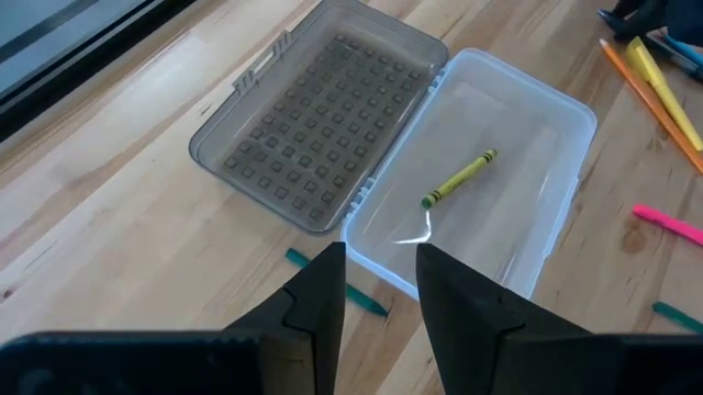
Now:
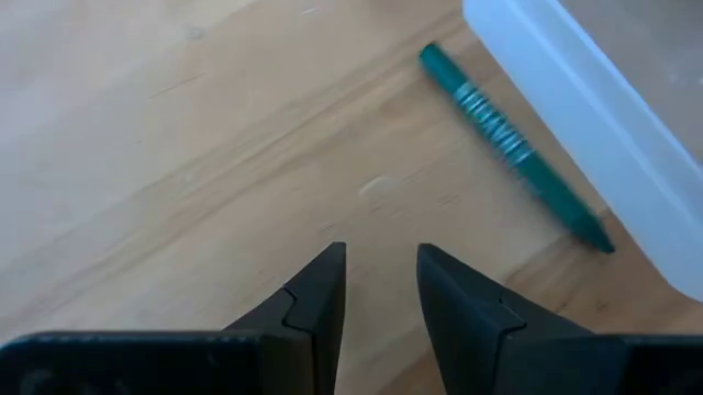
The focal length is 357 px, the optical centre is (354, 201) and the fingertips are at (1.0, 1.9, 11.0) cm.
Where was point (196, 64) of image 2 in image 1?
[211, 237]
